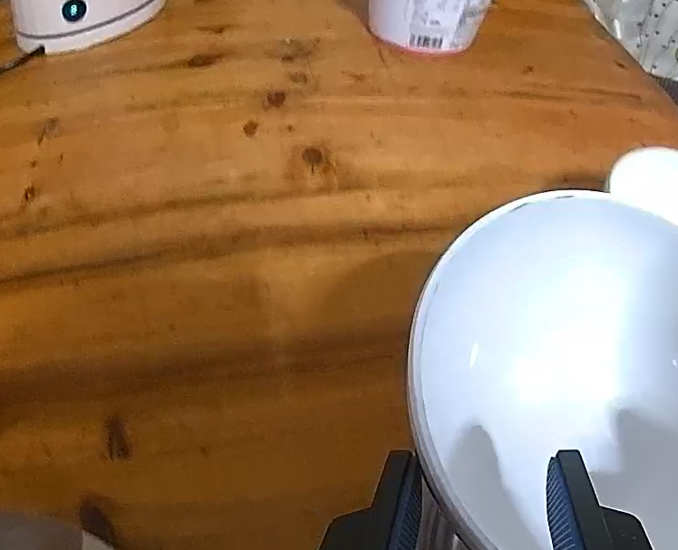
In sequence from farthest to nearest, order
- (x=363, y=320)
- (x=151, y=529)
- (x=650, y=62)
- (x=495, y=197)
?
(x=650, y=62) → (x=495, y=197) → (x=363, y=320) → (x=151, y=529)

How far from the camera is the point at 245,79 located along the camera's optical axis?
370 millimetres

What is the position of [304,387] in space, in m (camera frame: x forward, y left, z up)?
(0.230, 0.015, -0.046)

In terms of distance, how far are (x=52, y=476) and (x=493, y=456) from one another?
178mm

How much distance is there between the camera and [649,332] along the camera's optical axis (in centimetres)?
15.1

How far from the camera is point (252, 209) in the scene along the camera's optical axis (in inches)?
11.49

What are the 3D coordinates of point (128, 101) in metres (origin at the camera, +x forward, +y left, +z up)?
(0.350, 0.149, 0.117)

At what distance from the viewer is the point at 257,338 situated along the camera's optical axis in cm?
24.4

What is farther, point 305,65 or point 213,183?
point 305,65

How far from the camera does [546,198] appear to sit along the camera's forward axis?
13.9cm

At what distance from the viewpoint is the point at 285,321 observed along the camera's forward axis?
9.86 inches

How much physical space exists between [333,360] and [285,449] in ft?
0.149

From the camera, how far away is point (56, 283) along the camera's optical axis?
258 millimetres

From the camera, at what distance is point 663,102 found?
0.411 meters

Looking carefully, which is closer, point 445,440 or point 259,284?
point 445,440

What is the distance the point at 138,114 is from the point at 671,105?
42.7 centimetres

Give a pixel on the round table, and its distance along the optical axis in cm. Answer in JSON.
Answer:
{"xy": [30, 281], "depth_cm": 25.8}

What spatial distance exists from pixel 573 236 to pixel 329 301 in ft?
0.442
